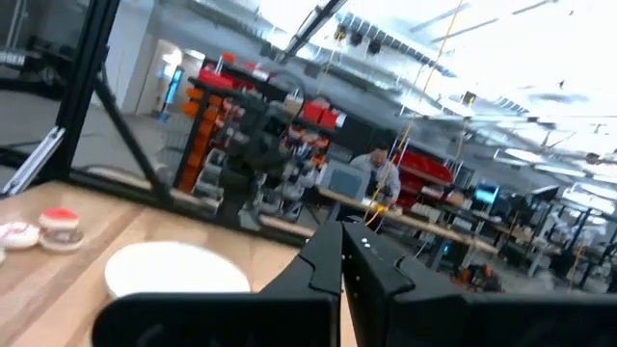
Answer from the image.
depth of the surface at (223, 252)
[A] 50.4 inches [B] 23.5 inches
B
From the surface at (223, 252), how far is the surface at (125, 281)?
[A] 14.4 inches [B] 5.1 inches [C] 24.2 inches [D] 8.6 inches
D
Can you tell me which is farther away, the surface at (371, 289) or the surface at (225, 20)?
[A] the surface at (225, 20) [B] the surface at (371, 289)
A
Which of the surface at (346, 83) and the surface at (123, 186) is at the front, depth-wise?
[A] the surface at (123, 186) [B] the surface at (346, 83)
A
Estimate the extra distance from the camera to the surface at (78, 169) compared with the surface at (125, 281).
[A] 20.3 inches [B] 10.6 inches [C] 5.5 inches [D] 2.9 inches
B
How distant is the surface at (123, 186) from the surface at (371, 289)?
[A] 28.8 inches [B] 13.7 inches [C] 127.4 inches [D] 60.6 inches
A
